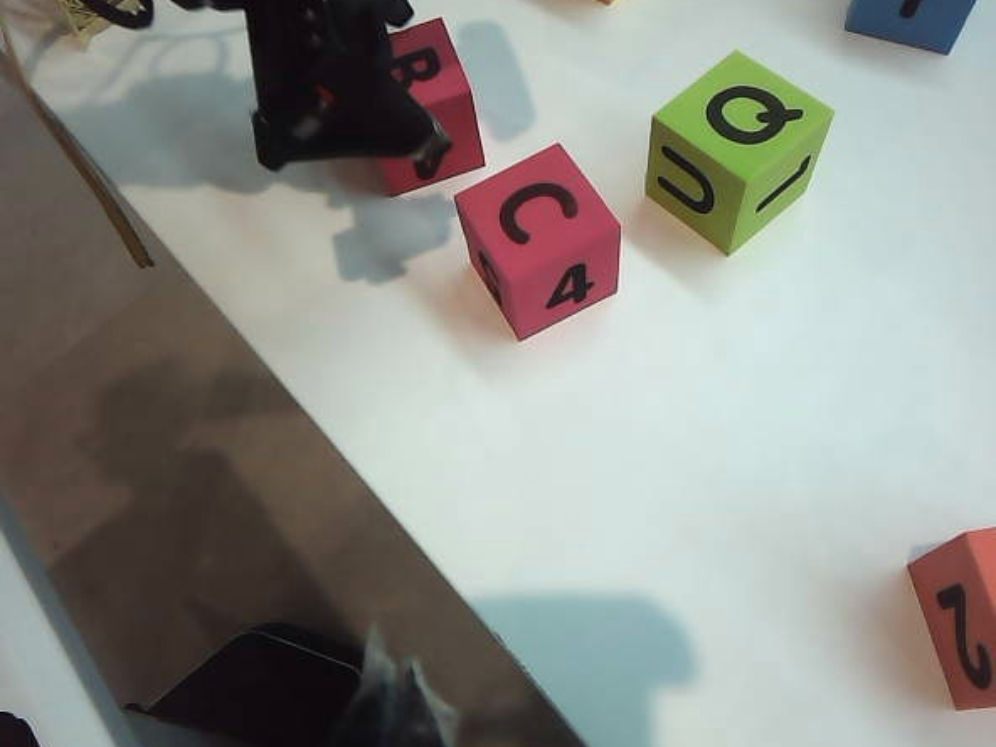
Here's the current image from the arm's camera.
If a divider is placed between the green cube at <736, 143> and the blue block at <919, 17>, on which side of it in the image does the green cube at <736, 143> end up, left or right?
A: left B: right
-> A
Is the pixel column number of the blue block at <919, 17> higher than that of the image's centre column?
A: no B: yes
-> B
If this image loads line by line from the bottom up, which of the green cube at <736, 143> or the blue block at <919, 17> appears on screen first?
A: the blue block B: the green cube
-> B
